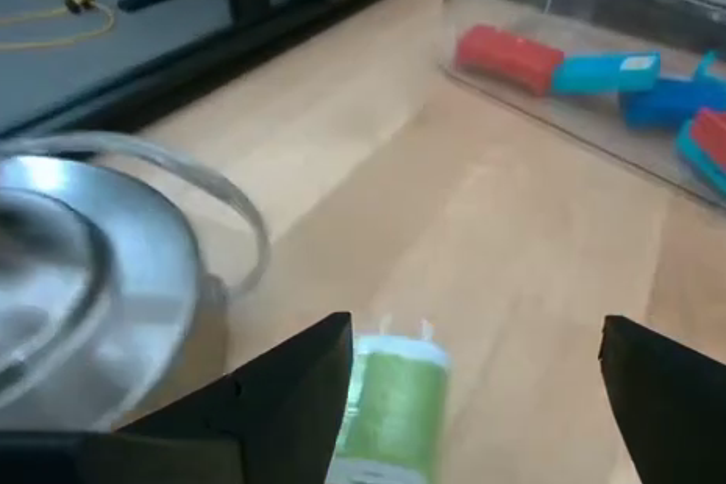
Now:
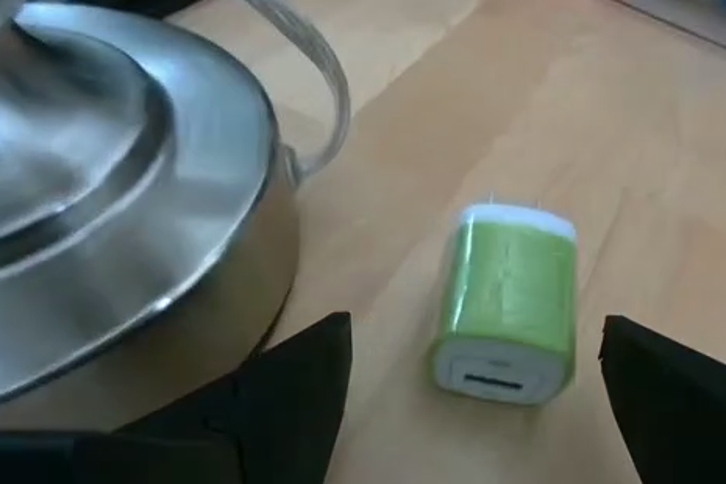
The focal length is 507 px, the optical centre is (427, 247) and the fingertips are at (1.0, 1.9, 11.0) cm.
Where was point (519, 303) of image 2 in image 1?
[392, 425]
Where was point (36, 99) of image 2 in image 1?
[5, 267]
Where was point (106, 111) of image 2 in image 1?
[63, 263]
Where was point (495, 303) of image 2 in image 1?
[372, 426]
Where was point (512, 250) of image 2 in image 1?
[389, 378]
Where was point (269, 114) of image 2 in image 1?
[195, 251]
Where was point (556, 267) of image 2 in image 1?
[425, 391]
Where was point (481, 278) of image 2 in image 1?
[363, 404]
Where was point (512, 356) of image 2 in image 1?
[384, 470]
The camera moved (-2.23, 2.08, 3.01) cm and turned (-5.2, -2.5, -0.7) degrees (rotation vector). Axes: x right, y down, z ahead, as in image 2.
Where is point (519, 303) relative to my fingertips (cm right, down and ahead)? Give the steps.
In image 1: (392, 425)
Lens distortion: small
Corrected for the turn = (392, 425) rotated by (5.2, 2.5, 0.7) degrees = (413, 374)
Shift in x = 413 − 519 = -106 px
Pixels from centre = 413 − 427 = -14 px
Depth = (focal length × move right − pixels from centre × move ahead) / shift = (507 × (-2.23) − (-14) × 3.01) / (-106) = (-1130.61 − (-42.14)) / (-106) = -1088.47 / (-106) = 10.3 cm
Right of the camera = (x − centre x) × depth / focal length = (519 − 427) × 10.3 / 507 = 1.9 cm
Down from the camera = (y − centre y) × depth / focal length = (303 − 247) × 10.3 / 507 = 1.1 cm
Offset = (right, down, depth) − fingertips = (1.9, 1.1, 10.3) − (1.0, 1.9, 11.0) = (0.9, -0.8, -0.7) cm
If I closed now, would that point be between the fingertips? yes
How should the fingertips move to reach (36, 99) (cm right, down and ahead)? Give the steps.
In image 1: (5, 267)
Lens distortion: small
Corrected for the turn = (5, 267) rotated by (5.2, 2.5, 0.7) degrees = (41, 216)
Shift in y = 216 − 99 = 117 px
Pixels from centre = 216 − 247 = -31 px
Depth = (focal length × move down − pixels from centre × move ahead) / shift = (507 × 2.08 − (-31) × 3.01) / 117 = (1054.56 − (-93.31)) / 117 = 1147.87 / 117 = 9.8 cm
Right of the camera = (x − centre x) × depth / focal length = (36 − 427) × 9.8 / 507 = -7.6 cm
Down from the camera = (y − centre y) × depth / focal length = (99 − 247) × 9.8 / 507 = -2.9 cm
Offset = (right, down, depth) − fingertips = (-7.6, -2.9, 9.8) − (1.0, 1.9, 11.0) = (-8.6, -4.8, -1.2) cm
If I closed now, would that point be between the fingertips? no
